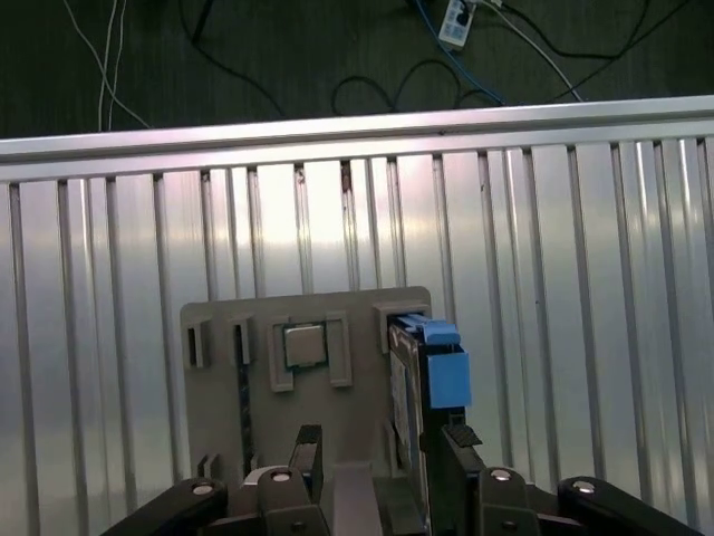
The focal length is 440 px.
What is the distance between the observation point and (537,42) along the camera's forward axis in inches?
49.48

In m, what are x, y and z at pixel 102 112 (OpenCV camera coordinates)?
(-0.698, -0.445, 1.211)

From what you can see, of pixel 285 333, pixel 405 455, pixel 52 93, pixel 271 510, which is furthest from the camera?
pixel 52 93

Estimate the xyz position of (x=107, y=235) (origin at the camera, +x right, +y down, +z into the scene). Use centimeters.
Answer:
(-20.9, -3.2, 37.2)

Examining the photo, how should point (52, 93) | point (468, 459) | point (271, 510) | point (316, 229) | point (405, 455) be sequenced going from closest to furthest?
point (271, 510)
point (468, 459)
point (405, 455)
point (316, 229)
point (52, 93)

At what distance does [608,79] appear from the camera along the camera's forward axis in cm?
126.5

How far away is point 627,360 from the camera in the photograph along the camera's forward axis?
38.3 centimetres

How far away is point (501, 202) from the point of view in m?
0.384

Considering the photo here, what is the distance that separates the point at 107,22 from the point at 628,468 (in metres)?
1.517

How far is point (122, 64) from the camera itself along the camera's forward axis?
1214 millimetres

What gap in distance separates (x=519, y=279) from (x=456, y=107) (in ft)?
3.237

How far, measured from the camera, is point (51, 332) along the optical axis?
1.203 ft

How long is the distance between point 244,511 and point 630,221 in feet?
1.326

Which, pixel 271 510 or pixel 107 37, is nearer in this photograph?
pixel 271 510

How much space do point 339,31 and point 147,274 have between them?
3.593 feet

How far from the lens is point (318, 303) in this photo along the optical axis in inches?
14.43

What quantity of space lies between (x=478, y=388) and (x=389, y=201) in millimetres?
177

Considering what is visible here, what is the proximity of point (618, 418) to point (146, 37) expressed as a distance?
1398 millimetres

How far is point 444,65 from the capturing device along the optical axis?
123.8 cm

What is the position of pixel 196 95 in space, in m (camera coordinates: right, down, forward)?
(-0.435, -0.490, 1.214)

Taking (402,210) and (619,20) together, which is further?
(619,20)

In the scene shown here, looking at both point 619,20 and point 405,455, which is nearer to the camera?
point 405,455

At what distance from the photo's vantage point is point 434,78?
1.236 metres
